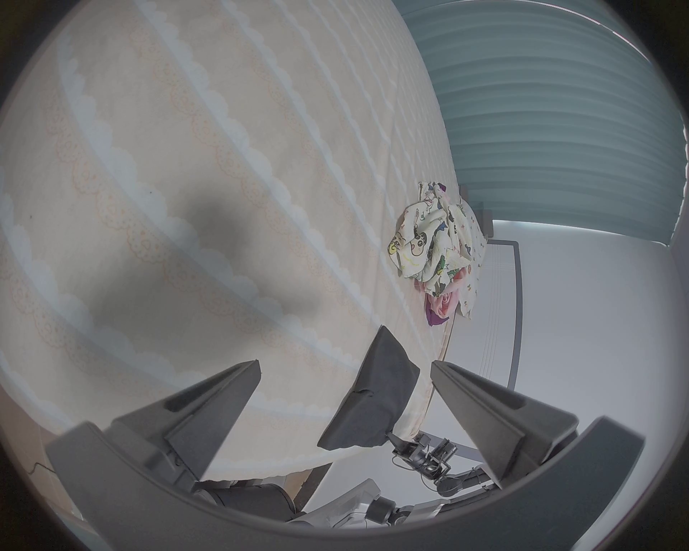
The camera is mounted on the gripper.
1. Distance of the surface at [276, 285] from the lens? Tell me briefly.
148 mm, roughly.
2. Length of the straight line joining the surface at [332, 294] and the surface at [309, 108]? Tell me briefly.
Somewhere around 196 mm.
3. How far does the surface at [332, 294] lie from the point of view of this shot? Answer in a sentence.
The camera is 203 mm from the surface at [332, 294].
